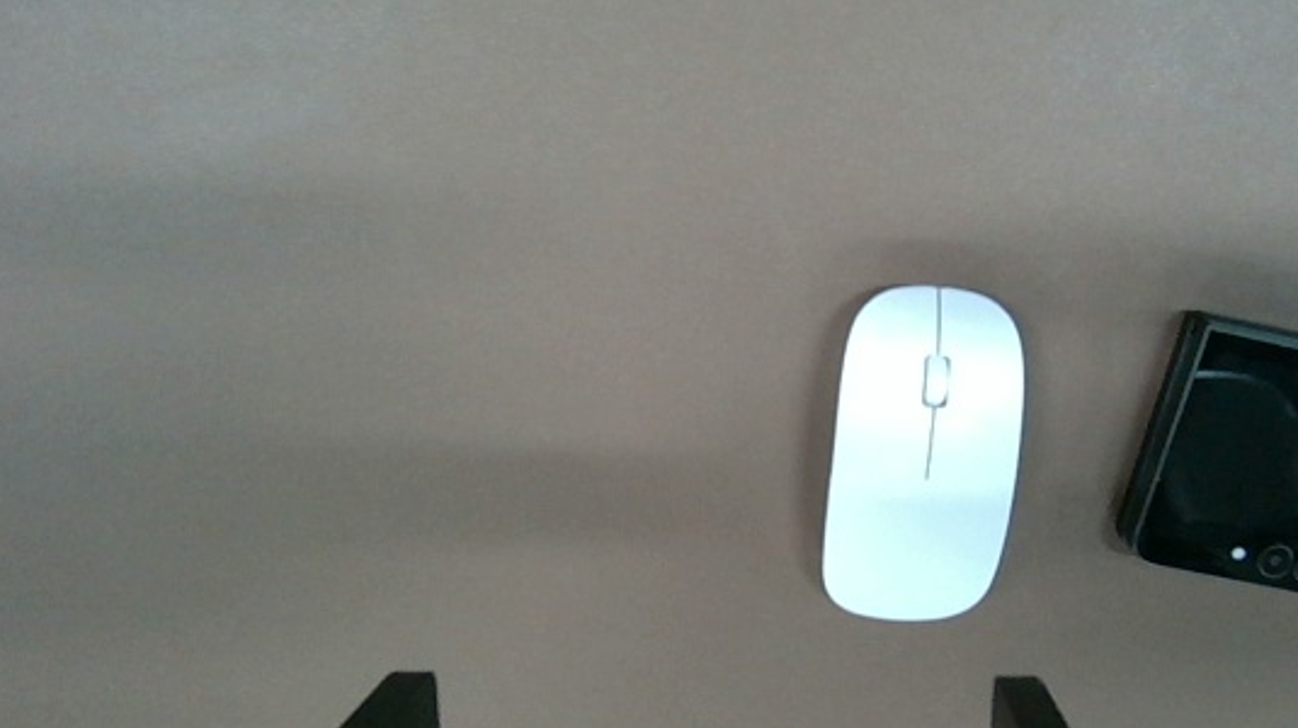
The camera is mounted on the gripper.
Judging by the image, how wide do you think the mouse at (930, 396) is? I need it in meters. 0.056
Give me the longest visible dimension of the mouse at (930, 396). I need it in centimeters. 10.7
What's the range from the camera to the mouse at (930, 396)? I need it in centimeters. 27.8
